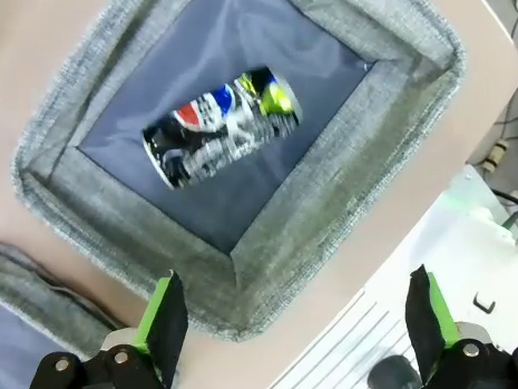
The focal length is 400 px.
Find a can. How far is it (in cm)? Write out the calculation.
Location: (227, 123)
Opposite edges: (152, 164), (291, 90)
Apparent span = sqrt((291 - 152)**2 + (164 - 90)**2) = 157 px
Real span ~ 11.6 cm
Distance = focal length * real span / apparent span = 400 * 11.6 / 157 = 29.6 cm
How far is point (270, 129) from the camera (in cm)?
30.1
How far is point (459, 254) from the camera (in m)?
0.482
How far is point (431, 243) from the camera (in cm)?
53.1
